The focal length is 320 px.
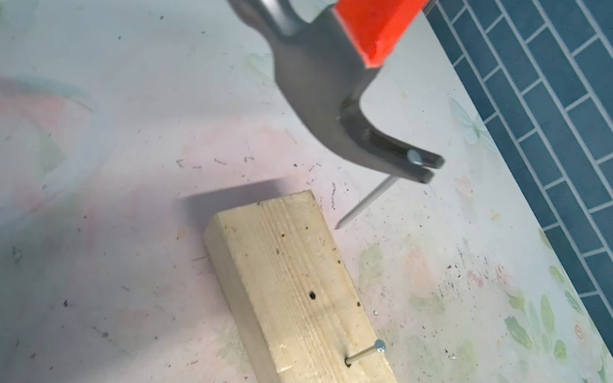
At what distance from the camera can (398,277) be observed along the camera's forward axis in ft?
0.992

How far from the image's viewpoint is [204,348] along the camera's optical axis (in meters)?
0.204

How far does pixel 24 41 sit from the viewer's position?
0.241m

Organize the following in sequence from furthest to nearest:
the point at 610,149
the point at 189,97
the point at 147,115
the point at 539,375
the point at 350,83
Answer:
the point at 610,149 → the point at 539,375 → the point at 189,97 → the point at 147,115 → the point at 350,83

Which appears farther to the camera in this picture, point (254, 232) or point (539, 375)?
point (539, 375)

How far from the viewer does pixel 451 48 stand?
619mm

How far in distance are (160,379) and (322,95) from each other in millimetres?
177

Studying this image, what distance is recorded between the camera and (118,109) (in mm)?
249

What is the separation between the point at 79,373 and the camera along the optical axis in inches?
6.85

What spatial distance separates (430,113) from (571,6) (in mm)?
261

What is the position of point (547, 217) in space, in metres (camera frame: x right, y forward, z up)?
(0.434, 0.525, -0.044)

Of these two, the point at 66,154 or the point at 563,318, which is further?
the point at 563,318

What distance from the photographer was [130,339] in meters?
0.190

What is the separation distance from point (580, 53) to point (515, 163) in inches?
6.99

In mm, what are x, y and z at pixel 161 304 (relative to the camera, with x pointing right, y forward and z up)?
(-91, 205, -68)

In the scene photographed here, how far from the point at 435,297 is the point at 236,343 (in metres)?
0.209

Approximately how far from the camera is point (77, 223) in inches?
8.09
